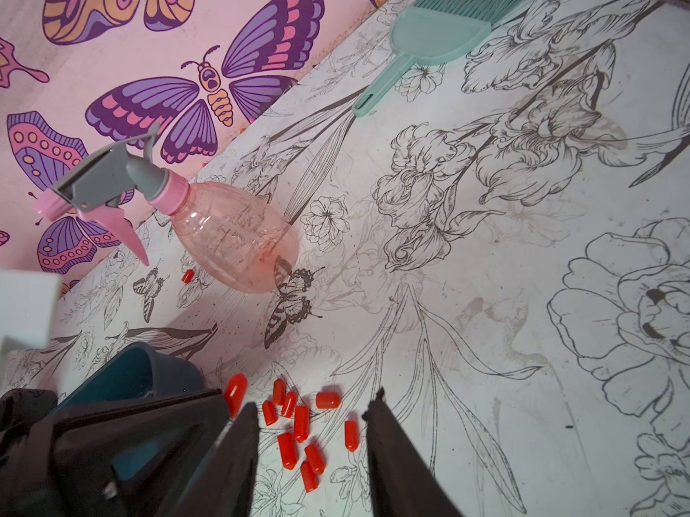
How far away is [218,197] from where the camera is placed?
0.750ft

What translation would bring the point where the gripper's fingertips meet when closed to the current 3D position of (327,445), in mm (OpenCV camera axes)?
(-4, 82, 126)

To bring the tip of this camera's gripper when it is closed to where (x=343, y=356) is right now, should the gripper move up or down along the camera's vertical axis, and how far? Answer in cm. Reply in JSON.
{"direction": "down", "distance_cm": 2.5}

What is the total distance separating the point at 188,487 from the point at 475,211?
0.248m

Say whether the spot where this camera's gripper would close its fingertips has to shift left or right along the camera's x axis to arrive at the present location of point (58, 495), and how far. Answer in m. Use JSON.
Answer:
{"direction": "left", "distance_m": 0.088}

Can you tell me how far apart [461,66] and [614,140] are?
0.145 m

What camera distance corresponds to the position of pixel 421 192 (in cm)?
26.4

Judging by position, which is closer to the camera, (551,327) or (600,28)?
(551,327)

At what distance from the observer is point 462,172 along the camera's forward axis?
0.254 meters

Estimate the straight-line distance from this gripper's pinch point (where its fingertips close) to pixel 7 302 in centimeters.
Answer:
12.3

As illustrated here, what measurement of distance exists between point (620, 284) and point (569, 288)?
0.073ft

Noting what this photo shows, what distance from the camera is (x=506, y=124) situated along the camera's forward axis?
9.95 inches

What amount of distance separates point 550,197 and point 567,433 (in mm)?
137

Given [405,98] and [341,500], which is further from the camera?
[405,98]

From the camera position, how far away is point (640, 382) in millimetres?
169

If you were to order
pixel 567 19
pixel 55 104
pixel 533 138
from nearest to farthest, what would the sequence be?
1. pixel 533 138
2. pixel 567 19
3. pixel 55 104

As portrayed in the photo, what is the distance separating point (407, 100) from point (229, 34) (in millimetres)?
271

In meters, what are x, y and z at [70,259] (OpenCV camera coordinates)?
(-0.561, 0.002, 0.533)

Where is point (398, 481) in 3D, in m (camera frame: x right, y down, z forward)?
(0.012, 0.046, 0.068)

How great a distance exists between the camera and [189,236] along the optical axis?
22.5cm

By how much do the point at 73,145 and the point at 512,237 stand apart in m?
0.581

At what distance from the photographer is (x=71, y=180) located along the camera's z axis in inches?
6.29

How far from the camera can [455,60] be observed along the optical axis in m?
0.301

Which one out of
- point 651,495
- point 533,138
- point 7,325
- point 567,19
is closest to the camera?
point 7,325

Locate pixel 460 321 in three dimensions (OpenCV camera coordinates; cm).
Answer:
(7.9, 4.1, 21.4)

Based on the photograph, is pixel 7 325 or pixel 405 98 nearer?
pixel 7 325

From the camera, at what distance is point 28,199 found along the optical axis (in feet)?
1.400
